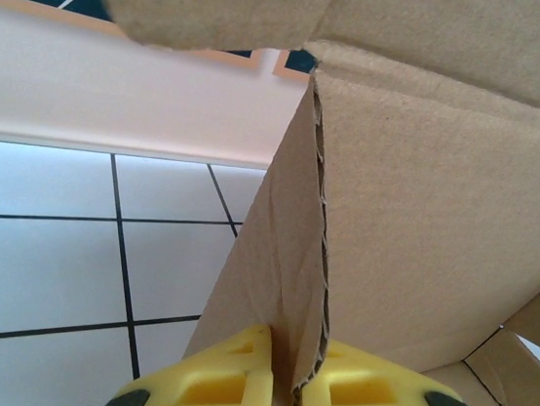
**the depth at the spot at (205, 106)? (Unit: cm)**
43.0 centimetres

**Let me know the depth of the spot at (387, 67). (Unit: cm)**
8.5 centimetres

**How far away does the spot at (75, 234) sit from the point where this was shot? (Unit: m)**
0.292 metres

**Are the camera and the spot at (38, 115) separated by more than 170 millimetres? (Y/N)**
Y

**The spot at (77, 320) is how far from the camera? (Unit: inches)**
9.4 inches

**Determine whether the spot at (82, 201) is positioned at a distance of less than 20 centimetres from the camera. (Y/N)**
N

